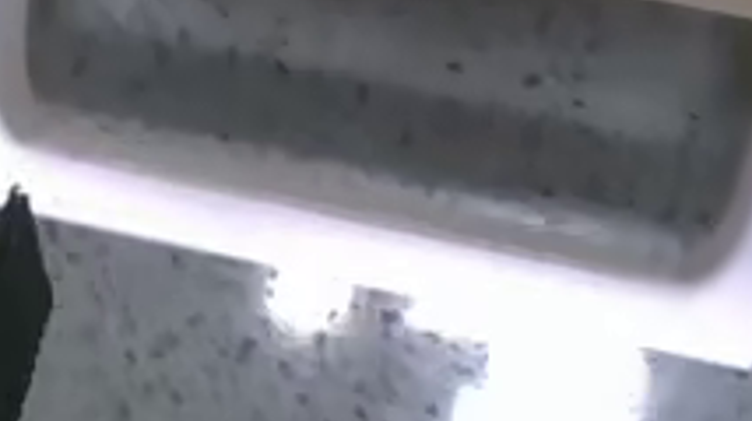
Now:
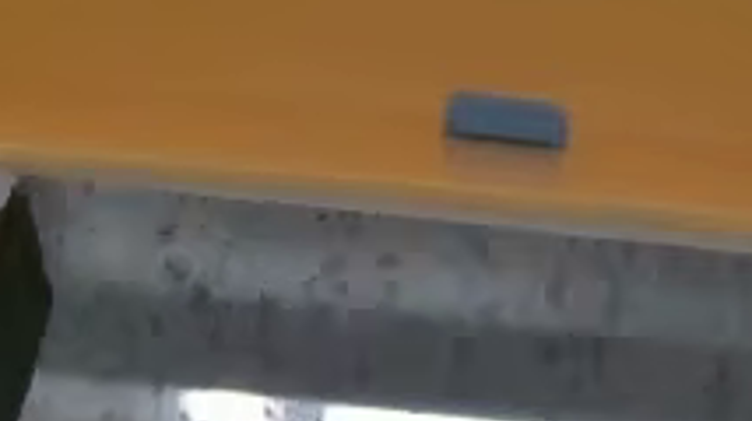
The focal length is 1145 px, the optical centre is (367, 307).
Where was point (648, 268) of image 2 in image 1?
[626, 5]
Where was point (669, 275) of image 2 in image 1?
[645, 13]
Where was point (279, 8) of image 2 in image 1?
out of view
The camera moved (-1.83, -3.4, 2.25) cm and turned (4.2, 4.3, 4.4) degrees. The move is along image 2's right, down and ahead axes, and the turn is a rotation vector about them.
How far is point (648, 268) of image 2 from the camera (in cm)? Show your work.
In image 1: (626, 5)
Lens distortion: small
Without the rotation = (626, 5) rotated by (-4.2, -4.3, -4.4) degrees = (514, 81)
Parallax in y = 81 - 268 = -187 px
Pixels from centre = 81 - 307 = -226 px
Depth = (focal length * move down - pixels from centre * move ahead) / parallax = (1145 * (-3.4) - (-226) * 2.25) / (-187) = (-3893 - (-508.5)) / (-187) = -3384.5 / (-187) = 18.1 cm
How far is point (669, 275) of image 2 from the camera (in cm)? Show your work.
In image 1: (645, 13)
Lens distortion: small
Without the rotation = (645, 13) rotated by (-4.2, -4.3, -4.4) degrees = (532, 88)
Parallax in y = 88 - 275 = -187 px
Pixels from centre = 88 - 307 = -219 px
Depth = (focal length * move down - pixels from centre * move ahead) / parallax = (1145 * (-3.4) - (-219) * 2.25) / (-187) = (-3893 - (-492.75)) / (-187) = -3400.25 / (-187) = 18.2 cm
